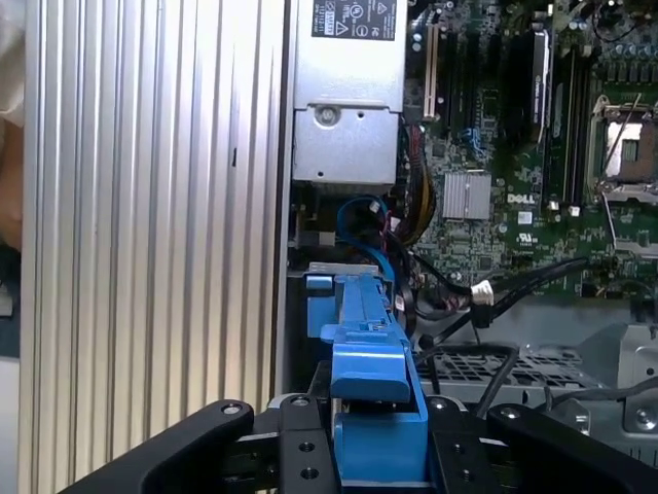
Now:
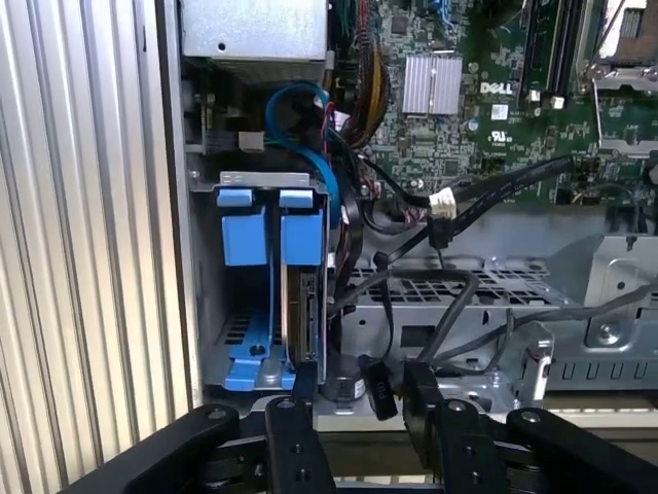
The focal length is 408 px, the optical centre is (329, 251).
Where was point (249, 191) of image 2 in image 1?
[330, 278]
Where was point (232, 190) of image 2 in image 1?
[317, 277]
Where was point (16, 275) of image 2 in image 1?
[103, 345]
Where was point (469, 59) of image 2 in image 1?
[496, 175]
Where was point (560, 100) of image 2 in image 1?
[576, 209]
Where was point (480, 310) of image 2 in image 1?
[519, 390]
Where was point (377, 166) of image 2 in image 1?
[424, 260]
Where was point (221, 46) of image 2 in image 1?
[320, 174]
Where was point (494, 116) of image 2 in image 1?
[520, 221]
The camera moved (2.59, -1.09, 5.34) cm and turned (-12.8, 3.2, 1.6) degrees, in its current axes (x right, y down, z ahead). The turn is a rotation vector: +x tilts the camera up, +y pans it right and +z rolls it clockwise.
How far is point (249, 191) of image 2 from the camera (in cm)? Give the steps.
Same point in image 1: (330, 278)
Lens distortion: small
Without the rotation = (330, 278) rotated by (12.8, -3.2, -1.6) degrees = (306, 187)
Shift in x = 306 - 249 = 57 px
Pixels from centre = 306 - 329 = -23 px
Depth = (focal length * move right - pixels from centre * move ahead) / shift = (408 * 2.59 - (-23) * 5.34) / 57 = (1056.72 - (-122.82)) / 57 = 1179.54 / 57 = 20.7 cm
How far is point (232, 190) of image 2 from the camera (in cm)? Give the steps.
Same point in image 1: (317, 277)
Lens distortion: small
Without the rotation = (317, 277) rotated by (12.8, -3.2, -1.6) degrees = (293, 186)
Shift in x = 293 - 232 = 61 px
Pixels from centre = 293 - 329 = -36 px
Depth = (focal length * move right - pixels from centre * move ahead) / shift = (408 * 2.59 - (-36) * 5.34) / 61 = (1056.72 - (-192.24)) / 61 = 1248.96 / 61 = 20.5 cm
